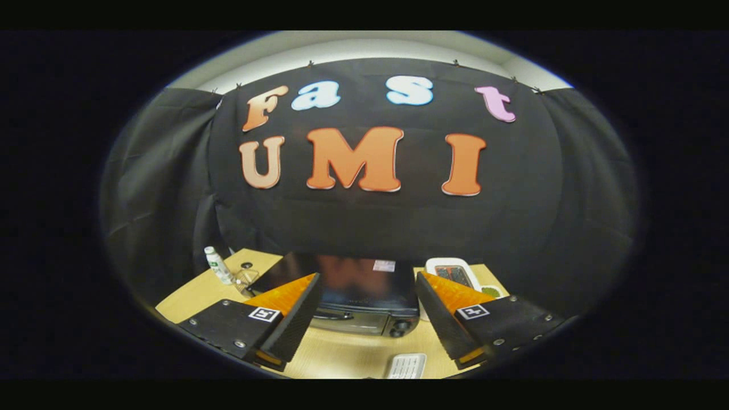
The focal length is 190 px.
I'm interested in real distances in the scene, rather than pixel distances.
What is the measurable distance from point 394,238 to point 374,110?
58.3 cm

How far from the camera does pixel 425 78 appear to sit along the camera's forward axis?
21.43 inches

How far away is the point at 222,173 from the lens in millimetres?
808

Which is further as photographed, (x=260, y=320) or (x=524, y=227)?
(x=524, y=227)

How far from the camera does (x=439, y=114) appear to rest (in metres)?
0.58

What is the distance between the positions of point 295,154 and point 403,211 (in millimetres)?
520

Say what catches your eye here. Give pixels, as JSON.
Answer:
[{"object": "wooden table", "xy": [342, 356]}]

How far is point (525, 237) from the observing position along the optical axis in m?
0.64

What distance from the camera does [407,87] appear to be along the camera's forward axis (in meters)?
0.57

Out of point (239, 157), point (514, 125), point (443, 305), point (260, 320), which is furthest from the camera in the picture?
point (239, 157)

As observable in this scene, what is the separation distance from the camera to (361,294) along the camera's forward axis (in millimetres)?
404

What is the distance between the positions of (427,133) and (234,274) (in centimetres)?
103.6

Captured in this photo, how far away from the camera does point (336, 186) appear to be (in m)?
0.71

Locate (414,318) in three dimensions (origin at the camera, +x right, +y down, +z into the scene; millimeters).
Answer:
(94, 252, 323)

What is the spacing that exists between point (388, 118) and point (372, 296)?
2.197 feet

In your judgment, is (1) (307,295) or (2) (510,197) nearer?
(1) (307,295)

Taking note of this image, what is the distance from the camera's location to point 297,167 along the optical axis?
71.9cm

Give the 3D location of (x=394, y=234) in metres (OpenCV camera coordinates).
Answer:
(0.098, 0.098, 0.721)
